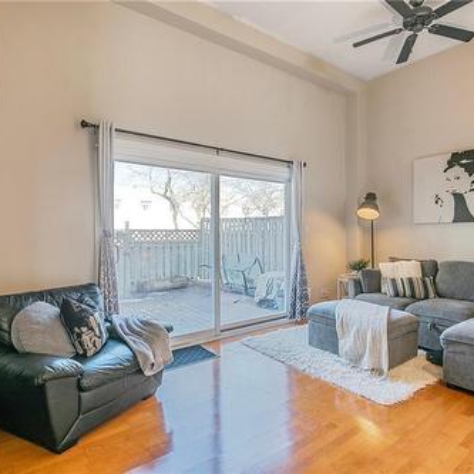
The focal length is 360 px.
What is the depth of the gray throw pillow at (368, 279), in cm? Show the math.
Edges: (370, 268), (370, 293)
Actual size ~ 31.2 cm
Size in pixels = 293 - 268 = 25 px
Depth = focal length * actual size / size in pixels = 360 * 31.2 / 25 = 449.3 cm
